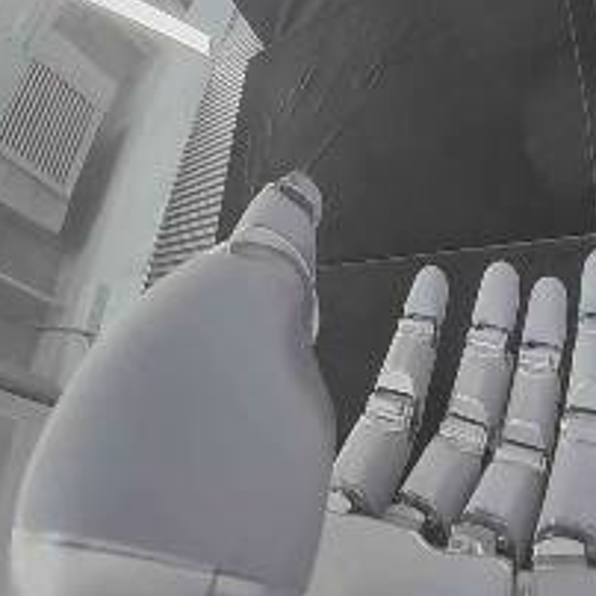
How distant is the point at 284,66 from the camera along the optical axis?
49.10 inches

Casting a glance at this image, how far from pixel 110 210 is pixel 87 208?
27.9 centimetres

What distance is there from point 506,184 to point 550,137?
0.374 ft

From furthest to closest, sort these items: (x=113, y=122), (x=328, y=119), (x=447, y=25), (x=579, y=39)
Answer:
(x=113, y=122) > (x=328, y=119) > (x=447, y=25) > (x=579, y=39)

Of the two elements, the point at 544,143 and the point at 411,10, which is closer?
the point at 544,143

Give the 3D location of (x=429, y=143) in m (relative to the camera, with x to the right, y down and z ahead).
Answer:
(0.279, -0.264, 0.796)

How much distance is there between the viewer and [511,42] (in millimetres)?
716

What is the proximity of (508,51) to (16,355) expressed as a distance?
2314 mm

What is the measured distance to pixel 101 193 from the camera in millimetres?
2095

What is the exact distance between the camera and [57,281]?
199.5 centimetres

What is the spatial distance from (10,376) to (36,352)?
443 mm

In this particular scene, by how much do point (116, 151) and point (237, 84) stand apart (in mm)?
1068

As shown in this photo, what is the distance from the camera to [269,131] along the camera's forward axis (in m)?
1.192

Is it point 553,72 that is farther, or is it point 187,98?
point 187,98

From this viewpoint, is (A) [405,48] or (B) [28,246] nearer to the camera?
(A) [405,48]

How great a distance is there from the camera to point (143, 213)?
1.638 meters

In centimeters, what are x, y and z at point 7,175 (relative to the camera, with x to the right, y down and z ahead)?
(-147.5, -48.6, 167.5)

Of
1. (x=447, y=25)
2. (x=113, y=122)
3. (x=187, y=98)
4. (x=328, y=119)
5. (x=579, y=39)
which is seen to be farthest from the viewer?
(x=113, y=122)

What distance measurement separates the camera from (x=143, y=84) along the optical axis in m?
2.187

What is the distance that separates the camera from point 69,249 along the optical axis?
2054mm

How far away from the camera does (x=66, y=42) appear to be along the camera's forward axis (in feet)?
6.031

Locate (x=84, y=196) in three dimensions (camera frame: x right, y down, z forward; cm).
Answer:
(-120.7, -45.4, 203.5)

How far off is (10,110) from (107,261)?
0.852 metres
